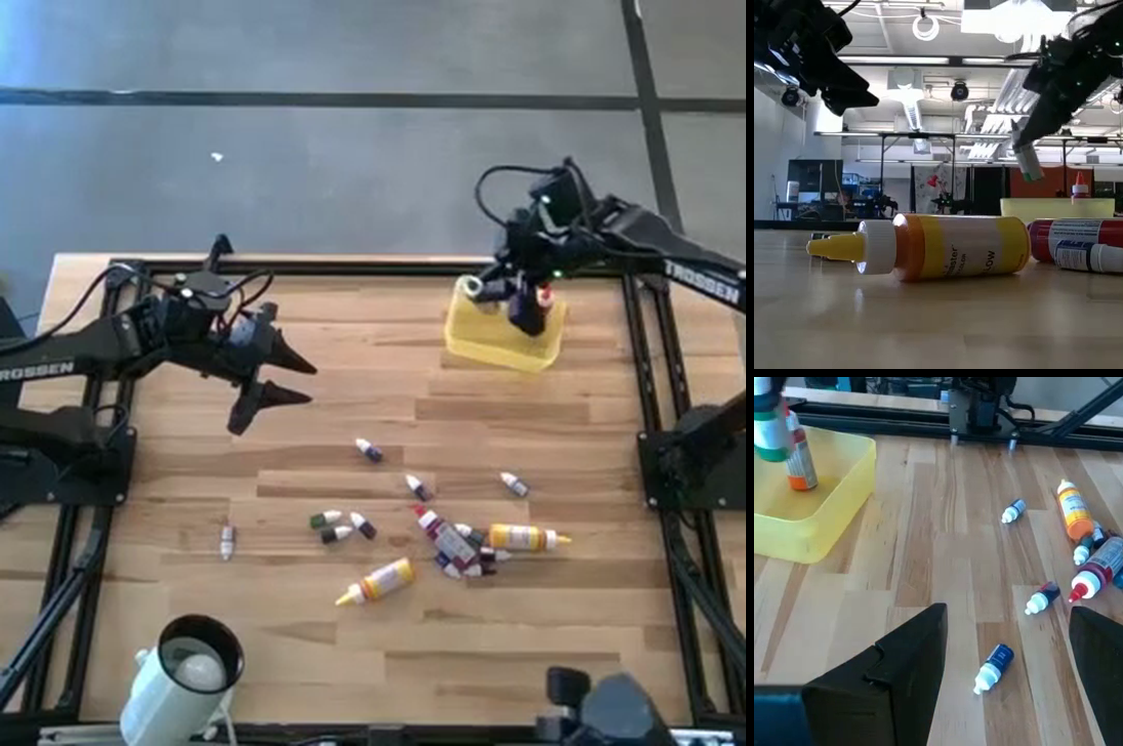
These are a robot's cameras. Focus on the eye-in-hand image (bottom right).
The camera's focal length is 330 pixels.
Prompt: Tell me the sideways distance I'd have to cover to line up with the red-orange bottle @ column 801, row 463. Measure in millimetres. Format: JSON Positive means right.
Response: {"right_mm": -250}

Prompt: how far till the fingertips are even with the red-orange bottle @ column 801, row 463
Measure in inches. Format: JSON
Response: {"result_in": 13.8}

